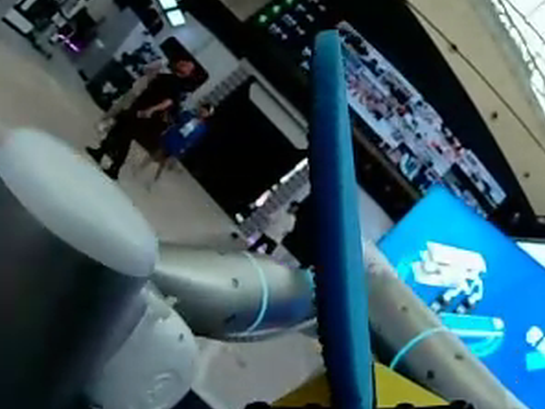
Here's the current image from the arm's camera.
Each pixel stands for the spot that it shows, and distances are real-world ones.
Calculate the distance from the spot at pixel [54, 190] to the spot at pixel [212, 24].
about 28.4ft
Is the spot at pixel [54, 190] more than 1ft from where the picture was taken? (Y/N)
N
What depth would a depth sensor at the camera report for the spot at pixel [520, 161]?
about 18.3ft
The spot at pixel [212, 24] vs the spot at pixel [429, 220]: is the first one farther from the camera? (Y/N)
Y
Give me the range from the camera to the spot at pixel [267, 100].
about 25.6ft
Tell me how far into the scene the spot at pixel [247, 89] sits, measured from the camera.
about 25.6ft
